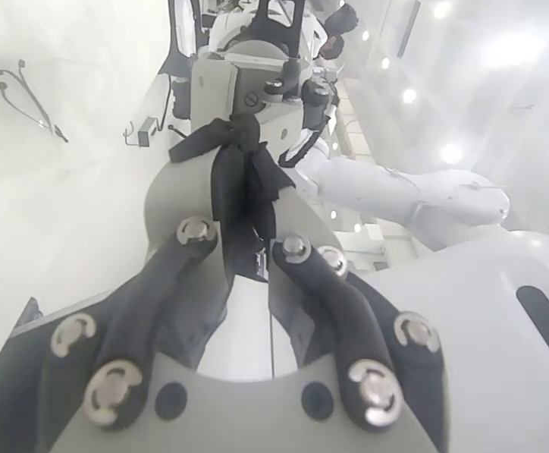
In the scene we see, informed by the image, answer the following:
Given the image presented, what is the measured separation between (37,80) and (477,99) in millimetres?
5274

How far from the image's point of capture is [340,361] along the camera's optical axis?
0.236 ft

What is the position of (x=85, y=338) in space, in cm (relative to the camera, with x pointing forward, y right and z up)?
(7.5, -4.0, -2.3)

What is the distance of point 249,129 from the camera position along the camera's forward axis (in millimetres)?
131

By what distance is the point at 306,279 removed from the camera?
8.8 cm

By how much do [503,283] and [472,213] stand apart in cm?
14.6

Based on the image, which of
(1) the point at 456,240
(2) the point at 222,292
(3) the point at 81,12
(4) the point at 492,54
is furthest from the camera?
(4) the point at 492,54

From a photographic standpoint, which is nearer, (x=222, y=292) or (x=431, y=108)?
(x=222, y=292)

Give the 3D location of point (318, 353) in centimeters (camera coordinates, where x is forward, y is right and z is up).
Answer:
(8.3, 0.9, -2.6)

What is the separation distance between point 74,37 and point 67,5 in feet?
0.095

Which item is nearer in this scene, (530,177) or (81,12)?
(81,12)

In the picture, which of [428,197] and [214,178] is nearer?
[214,178]

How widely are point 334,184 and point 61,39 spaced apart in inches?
16.11

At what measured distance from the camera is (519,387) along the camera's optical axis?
1.135ft

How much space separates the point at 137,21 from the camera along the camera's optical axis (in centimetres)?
43.9

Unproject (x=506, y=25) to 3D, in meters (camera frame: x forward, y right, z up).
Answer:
(3.889, 2.806, 2.462)

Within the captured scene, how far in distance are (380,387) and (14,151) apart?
0.965 feet

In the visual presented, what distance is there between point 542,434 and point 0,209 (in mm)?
464

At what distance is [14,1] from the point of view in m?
0.212

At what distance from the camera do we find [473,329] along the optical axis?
382 millimetres

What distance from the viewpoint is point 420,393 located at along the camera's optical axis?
0.243 ft

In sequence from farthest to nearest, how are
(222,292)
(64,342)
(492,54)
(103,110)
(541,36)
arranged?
(492,54), (541,36), (103,110), (222,292), (64,342)

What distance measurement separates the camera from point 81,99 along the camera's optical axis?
32.4cm
